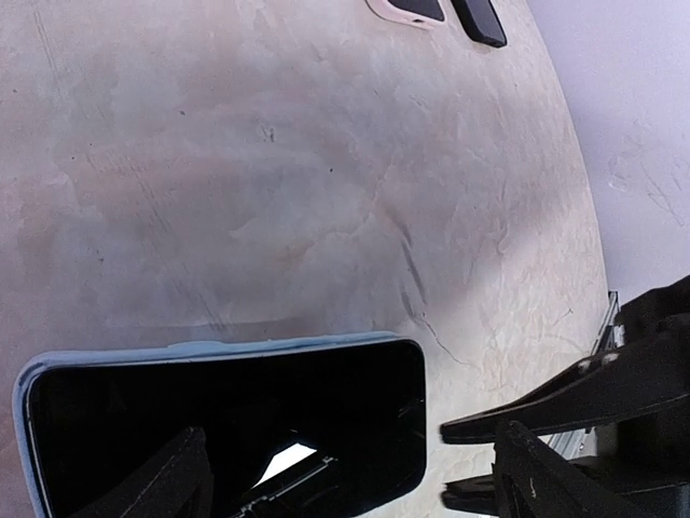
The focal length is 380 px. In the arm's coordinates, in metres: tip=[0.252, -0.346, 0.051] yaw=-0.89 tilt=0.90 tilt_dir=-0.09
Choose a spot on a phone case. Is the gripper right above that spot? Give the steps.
Phone case: pixel (216, 346)
Spot straight below the gripper: (275, 419)
Offset right in the image ≈ -0.018 m
Offset up in the image ≈ 0.027 m
Image right, in the arm's axes = (cos(yaw), sin(yaw)) = (cos(-0.89), sin(-0.89)) = (0.629, -0.777)
Image up, in the arm's axes = (-sin(yaw), cos(yaw)) = (0.777, 0.629)
Move = offset right × image right + offset up × image up = -0.018 × (0.629, -0.777) + 0.027 × (0.777, 0.629) = (0.010, 0.031) m
Target = tip + move = (0.252, -0.346) + (0.010, 0.031) = (0.262, -0.315) m
Length of the move = √(0.010² + 0.031²) = 0.033 m
Lined up (within 0.02 m)? 0.033 ≥ 0.02, so no
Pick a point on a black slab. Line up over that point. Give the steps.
Black slab: pixel (480, 19)
Spot straight below the gripper: (275, 419)
Offset right in the image ≈ 0.188 m
Offset up in the image ≈ 0.285 m
Image right, in the arm's axes = (cos(yaw), sin(yaw)) = (cos(-0.89), sin(-0.89)) = (0.629, -0.777)
Image up, in the arm's axes = (-sin(yaw), cos(yaw)) = (0.777, 0.629)
Move = offset right × image right + offset up × image up = 0.188 × (0.629, -0.777) + 0.285 × (0.777, 0.629) = (0.340, 0.033) m
Target = tip + move = (0.252, -0.346) + (0.340, 0.033) = (0.592, -0.313) m
Length of the move = √(0.340² + 0.033²) = 0.342 m
Lined up before moving (within 0.02 m)? 0.342 ≥ 0.02, so no
